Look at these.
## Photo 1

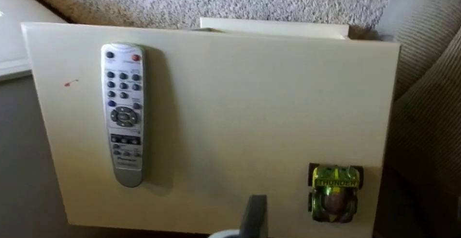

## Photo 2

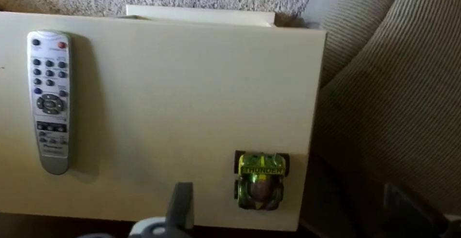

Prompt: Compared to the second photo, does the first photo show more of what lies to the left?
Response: Yes.

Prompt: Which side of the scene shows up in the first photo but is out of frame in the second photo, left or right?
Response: Left.

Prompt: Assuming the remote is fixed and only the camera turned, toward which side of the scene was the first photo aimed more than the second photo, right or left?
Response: Left.

